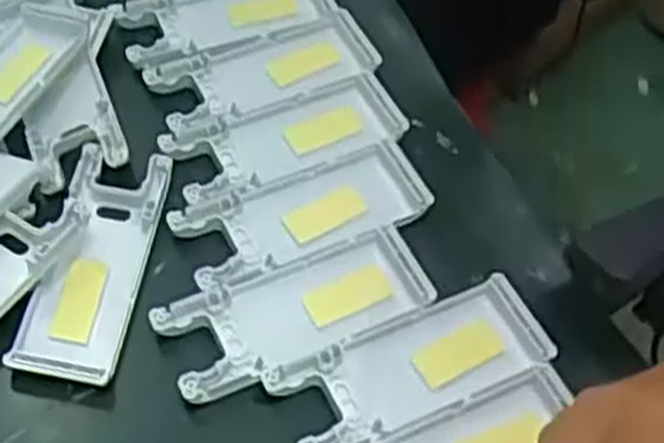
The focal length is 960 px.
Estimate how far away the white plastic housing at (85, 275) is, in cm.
38.0
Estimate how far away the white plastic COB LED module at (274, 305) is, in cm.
37.0
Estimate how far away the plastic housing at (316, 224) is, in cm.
39.7
